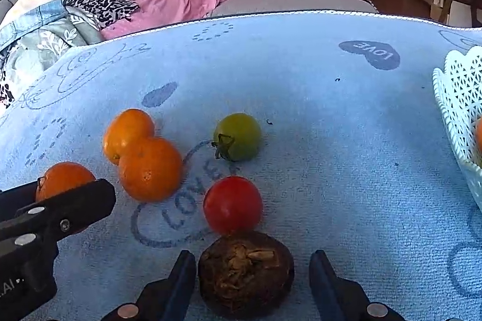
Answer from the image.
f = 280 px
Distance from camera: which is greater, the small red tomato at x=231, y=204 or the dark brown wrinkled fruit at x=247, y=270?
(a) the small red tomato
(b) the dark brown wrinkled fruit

a

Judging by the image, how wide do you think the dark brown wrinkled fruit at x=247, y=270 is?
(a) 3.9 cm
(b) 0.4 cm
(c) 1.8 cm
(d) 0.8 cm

a

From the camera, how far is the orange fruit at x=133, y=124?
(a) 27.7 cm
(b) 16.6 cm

b

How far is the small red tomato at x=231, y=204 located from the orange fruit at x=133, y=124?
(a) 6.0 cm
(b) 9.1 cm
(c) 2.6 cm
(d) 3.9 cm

b

